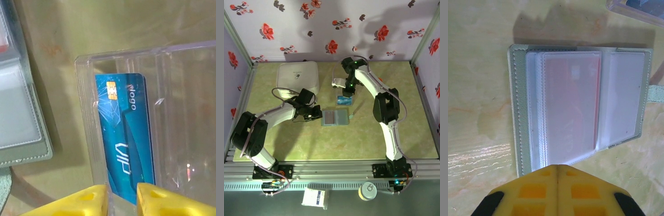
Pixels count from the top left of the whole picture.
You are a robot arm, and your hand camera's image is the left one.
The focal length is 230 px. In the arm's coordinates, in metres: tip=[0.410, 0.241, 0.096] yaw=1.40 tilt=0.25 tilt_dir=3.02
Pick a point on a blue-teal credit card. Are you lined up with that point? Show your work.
Blue-teal credit card: at (125, 134)
Where the gripper would land: (122, 151)
Error right in the picture ≈ 0.002 m
Error up in the picture ≈ 0.011 m
Picture right, in the arm's axes = (cos(yaw), sin(yaw)) = (cos(1.40), sin(1.40)) = (0.170, 0.985)
Picture up, in the arm's axes = (-sin(yaw), cos(yaw)) = (-0.985, 0.170)
Move = error right × picture right + error up × picture up = 0.002 × (0.170, 0.985) + 0.011 × (-0.985, 0.170) = (-0.010, 0.004) m
Goal = tip + move = (0.410, 0.241) + (-0.010, 0.004) = (0.400, 0.245) m
Length of the move = √((-0.010)² + 0.004²) = 0.011 m
Lined up (within 0.02 m)? 0.011 < 0.02, so yes
